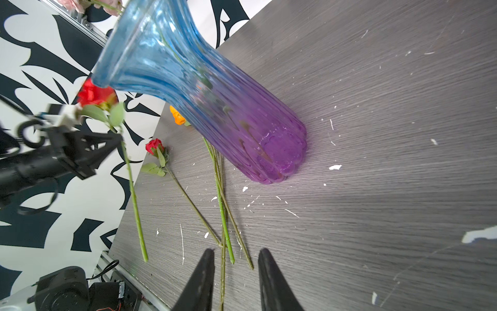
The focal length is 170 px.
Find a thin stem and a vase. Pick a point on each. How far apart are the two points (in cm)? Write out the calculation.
Thin stem: at (202, 219), depth ≈ 32.6 cm
Vase: at (158, 58), depth ≈ 12.1 cm
Offset across the image ≈ 17.3 cm
Depth offset = 32.6 - 12.1 = 20.5 cm
Straight-line distance = √(offset across the image² + depth offset²) = √(17.3² + 20.5²) = 26.8 cm
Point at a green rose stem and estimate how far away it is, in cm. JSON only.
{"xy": [218, 185], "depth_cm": 32.4}
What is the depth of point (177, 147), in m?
0.552
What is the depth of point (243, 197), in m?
0.284
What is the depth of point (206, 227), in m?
0.312
